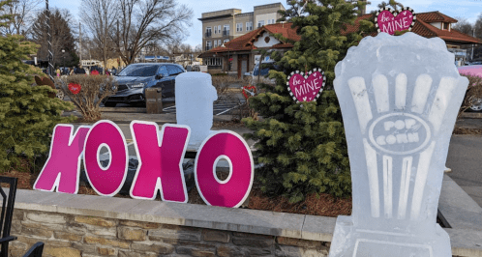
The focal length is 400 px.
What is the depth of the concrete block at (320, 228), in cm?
350.6
